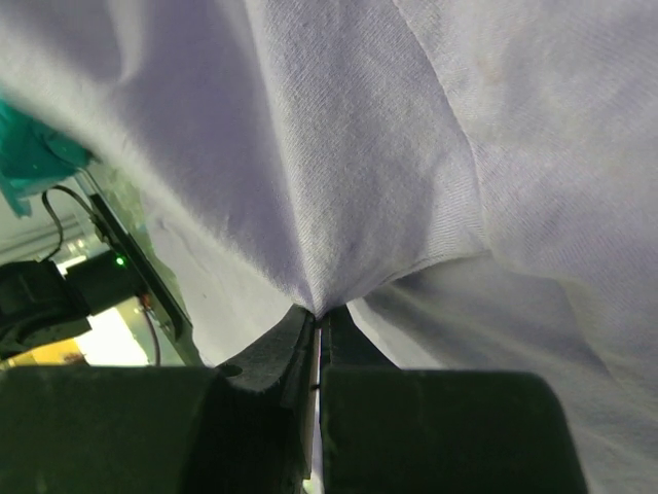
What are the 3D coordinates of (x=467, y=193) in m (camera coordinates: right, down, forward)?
(0.030, -0.012, 0.095)

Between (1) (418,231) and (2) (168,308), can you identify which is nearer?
(1) (418,231)

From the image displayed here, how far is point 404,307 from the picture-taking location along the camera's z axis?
0.14 metres

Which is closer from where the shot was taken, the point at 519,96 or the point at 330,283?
the point at 519,96

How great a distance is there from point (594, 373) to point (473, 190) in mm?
54

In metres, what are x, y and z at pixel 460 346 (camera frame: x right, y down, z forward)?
(0.039, 0.032, 0.128)

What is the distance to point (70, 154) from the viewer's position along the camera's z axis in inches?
15.57

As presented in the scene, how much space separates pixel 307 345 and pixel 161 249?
296mm

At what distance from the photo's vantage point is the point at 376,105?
0.319ft

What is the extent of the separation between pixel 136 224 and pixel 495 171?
1.303ft

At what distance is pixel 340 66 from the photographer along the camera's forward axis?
0.314 ft

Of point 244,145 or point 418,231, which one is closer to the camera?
point 418,231

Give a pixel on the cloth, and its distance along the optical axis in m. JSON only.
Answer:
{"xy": [339, 237], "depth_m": 0.109}

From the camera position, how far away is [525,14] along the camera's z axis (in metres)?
0.07

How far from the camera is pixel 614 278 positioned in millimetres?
84

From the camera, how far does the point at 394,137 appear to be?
0.10m

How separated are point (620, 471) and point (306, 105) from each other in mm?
124

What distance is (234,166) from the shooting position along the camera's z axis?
0.13 m
